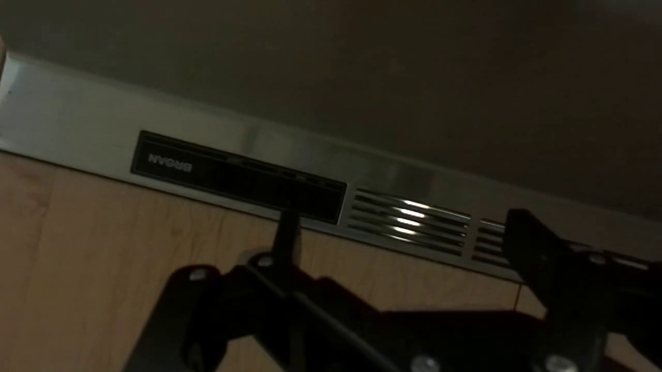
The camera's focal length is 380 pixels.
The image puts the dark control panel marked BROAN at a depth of 26 cm.
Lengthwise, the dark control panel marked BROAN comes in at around 14 cm.
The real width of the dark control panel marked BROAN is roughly 3 cm.
